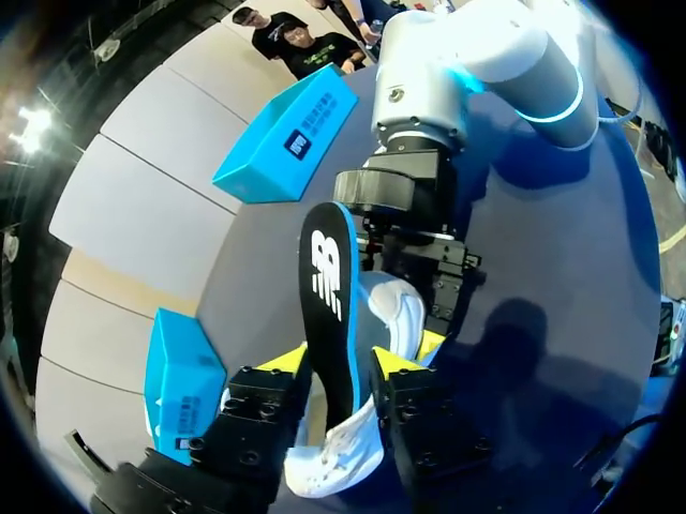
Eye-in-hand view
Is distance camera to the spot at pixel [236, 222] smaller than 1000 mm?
yep

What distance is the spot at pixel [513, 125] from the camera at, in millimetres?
226 mm

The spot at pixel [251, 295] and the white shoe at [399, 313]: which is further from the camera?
the spot at pixel [251, 295]

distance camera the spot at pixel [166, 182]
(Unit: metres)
1.258 m

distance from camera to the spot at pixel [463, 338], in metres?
0.196 m

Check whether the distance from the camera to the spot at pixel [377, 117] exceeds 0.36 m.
nope

